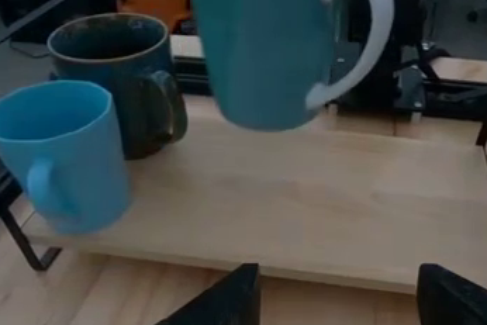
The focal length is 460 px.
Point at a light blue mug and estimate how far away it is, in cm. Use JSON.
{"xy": [51, 123], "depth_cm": 36.2}
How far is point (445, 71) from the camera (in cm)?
67.8
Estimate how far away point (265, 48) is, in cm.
25.1
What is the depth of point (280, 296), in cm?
38.8
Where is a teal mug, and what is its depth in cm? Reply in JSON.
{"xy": [110, 65], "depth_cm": 35.4}
